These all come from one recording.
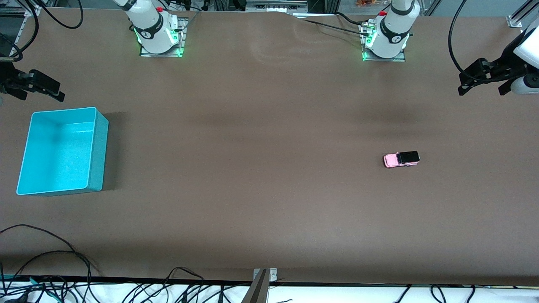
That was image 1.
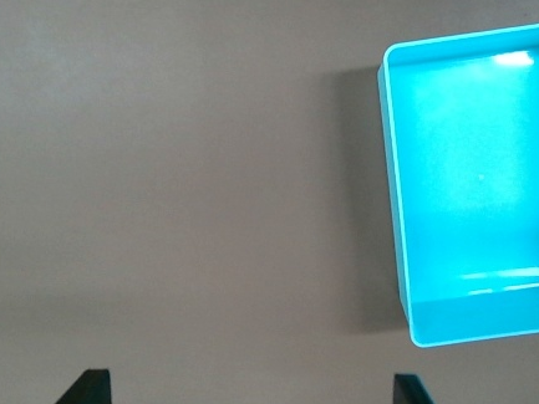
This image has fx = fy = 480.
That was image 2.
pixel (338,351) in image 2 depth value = 62.9 cm
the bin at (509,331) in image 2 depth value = 51.5 cm
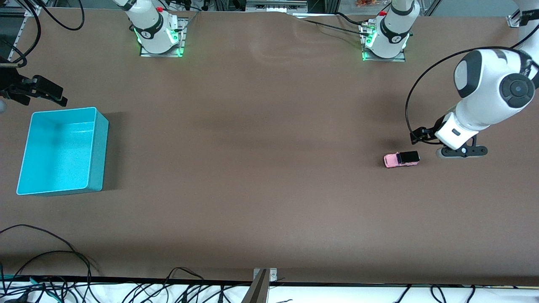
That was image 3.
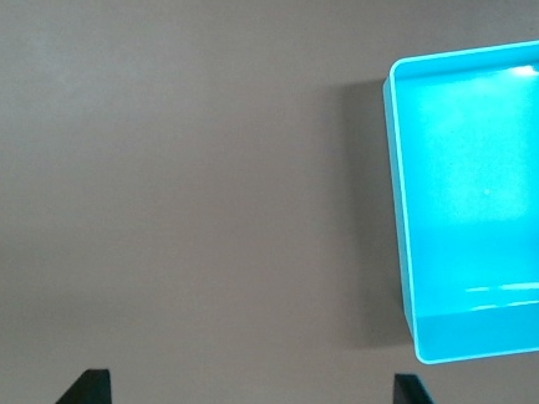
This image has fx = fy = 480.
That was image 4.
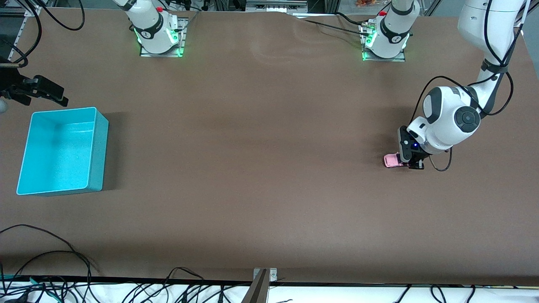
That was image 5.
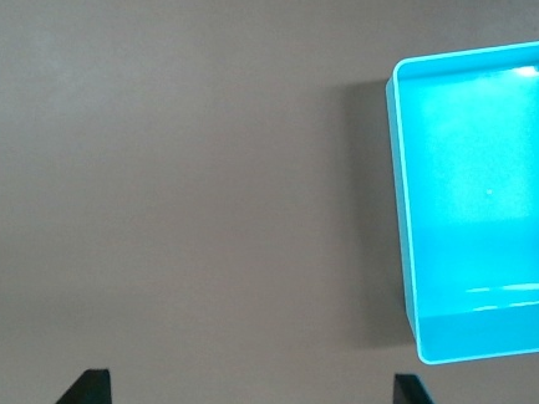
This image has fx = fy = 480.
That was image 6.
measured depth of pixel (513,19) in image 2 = 54.9 cm
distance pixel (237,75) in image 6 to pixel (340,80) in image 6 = 12.2 cm
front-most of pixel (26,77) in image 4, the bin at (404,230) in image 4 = the bin at (404,230) in image 4
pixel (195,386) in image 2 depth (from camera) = 64.9 cm
